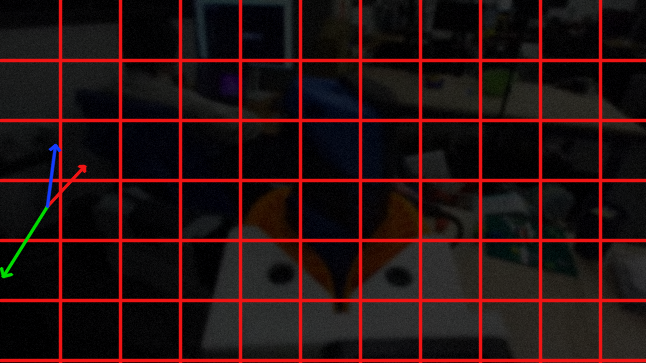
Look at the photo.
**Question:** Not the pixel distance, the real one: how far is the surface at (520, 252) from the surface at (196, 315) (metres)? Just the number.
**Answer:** 1.47

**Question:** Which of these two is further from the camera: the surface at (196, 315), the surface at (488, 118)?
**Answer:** surface at (488, 118)

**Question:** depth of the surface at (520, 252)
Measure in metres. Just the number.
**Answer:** 0.74

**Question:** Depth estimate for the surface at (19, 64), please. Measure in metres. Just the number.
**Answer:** 1.89

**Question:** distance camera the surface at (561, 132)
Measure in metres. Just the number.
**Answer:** 2.01

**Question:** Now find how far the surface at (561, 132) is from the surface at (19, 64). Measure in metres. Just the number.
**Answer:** 2.88

